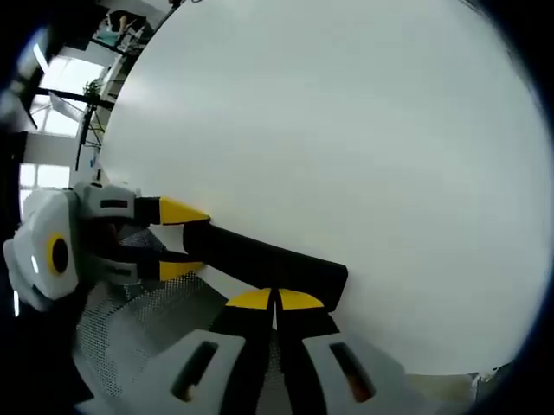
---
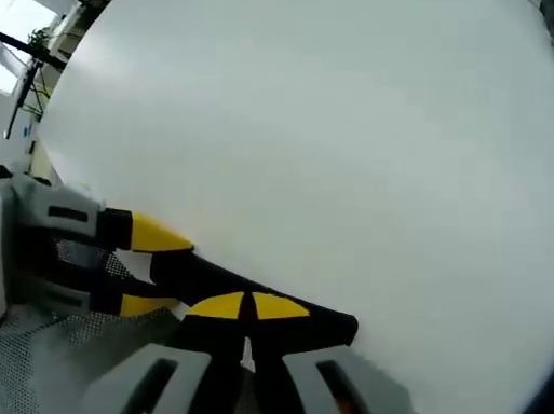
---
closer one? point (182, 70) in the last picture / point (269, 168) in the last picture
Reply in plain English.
Point (269, 168) in the last picture is in front.
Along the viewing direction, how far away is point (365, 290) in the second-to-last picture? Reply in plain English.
About 12.1 centimeters.
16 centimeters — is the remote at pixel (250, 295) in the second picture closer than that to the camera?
yes
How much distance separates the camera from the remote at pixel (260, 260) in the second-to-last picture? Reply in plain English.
The remote at pixel (260, 260) in the second-to-last picture sits about 14.4 centimeters away.
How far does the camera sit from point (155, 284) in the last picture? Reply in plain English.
16.1 centimeters from the camera.
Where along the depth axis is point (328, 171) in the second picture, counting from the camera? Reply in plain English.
Roughly 14.6 centimeters.
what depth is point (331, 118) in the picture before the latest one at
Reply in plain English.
Depth: 13.0 centimeters.
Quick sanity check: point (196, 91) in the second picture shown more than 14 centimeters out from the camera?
yes
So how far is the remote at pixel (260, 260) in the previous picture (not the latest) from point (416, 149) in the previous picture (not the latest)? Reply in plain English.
Roughly 15.4 centimeters in a straight line.
